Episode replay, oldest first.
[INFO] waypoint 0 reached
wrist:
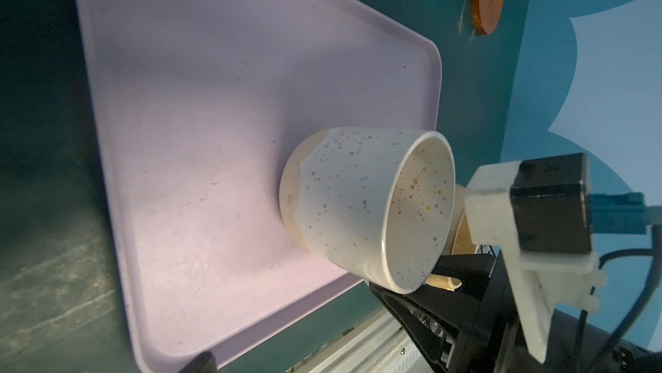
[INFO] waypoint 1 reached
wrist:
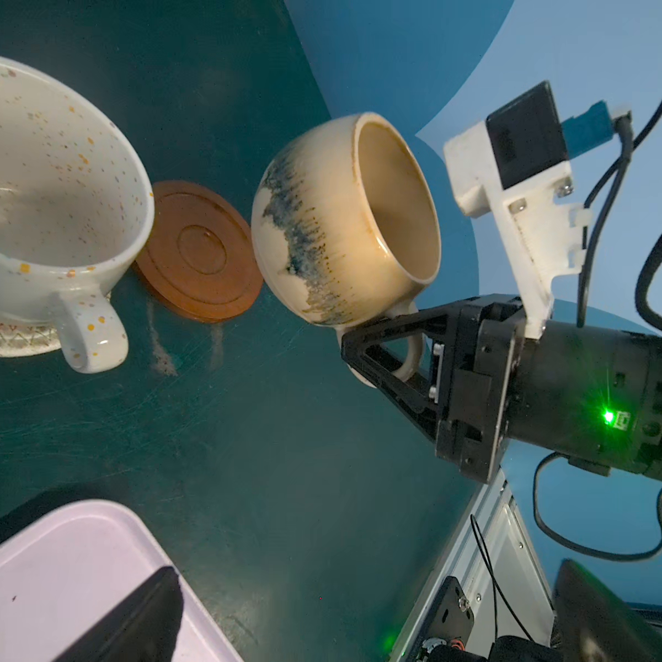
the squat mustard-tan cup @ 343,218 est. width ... 11.1 cm
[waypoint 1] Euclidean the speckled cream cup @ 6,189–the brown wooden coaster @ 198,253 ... 11.0 cm
